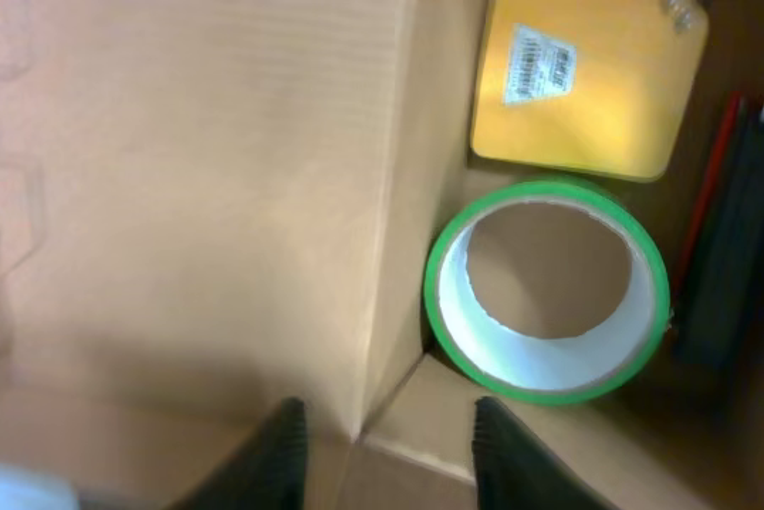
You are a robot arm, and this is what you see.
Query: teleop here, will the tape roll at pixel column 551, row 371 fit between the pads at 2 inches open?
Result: no
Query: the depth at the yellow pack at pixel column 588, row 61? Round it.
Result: 19 centimetres
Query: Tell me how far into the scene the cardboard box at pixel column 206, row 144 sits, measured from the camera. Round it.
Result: 15 centimetres
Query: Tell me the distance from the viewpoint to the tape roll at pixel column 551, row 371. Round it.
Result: 20 centimetres
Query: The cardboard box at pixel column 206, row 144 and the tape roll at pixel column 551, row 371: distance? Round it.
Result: 16 centimetres
